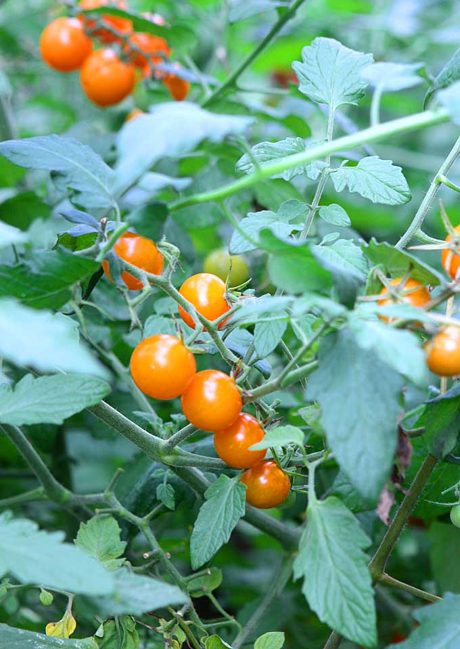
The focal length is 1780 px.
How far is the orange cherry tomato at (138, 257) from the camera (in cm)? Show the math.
Endpoints: (143, 236), (112, 282)
Real span ≈ 2.2 cm
Span in the image = √((143 − 112)² + (282 − 236)²) = 55 px
Distance from the camera = focal length × real span ÷ span in the image = 1780 × 2.2 ÷ 55 = 71.2 cm
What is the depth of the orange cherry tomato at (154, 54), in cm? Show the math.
Endpoints: (131, 33), (160, 62)
Real span ≈ 2.2 cm
Span in the image = √((160 − 131)² + (62 − 33)²) = 41 px
Distance from the camera = focal length × real span ÷ span in the image = 1780 × 2.2 ÷ 41 = 95.5 cm
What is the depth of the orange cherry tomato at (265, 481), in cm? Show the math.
Endpoints: (240, 481), (290, 481)
Real span ≈ 1.9 cm
Span in the image = 290 − 240 = 50 px
Distance from the camera = focal length × real span ÷ span in the image = 1780 × 1.9 ÷ 50 = 67.6 cm
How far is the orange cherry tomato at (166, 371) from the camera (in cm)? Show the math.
Endpoints: (129, 366), (196, 366)
Real span ≈ 2.5 cm
Span in the image = 196 − 129 = 67 px
Distance from the camera = focal length × real span ÷ span in the image = 1780 × 2.5 ÷ 67 = 66.4 cm
